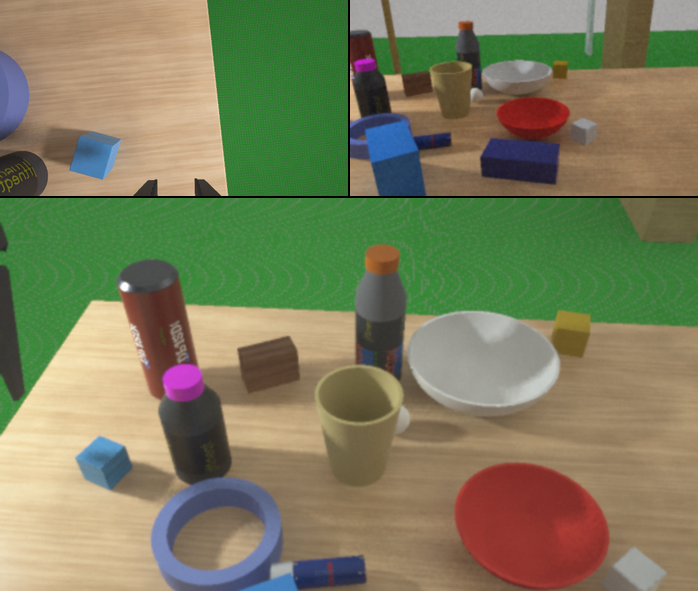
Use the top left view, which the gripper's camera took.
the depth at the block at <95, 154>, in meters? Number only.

0.158

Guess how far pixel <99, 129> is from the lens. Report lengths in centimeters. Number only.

18.8

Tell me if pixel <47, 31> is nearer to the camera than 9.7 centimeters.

nope

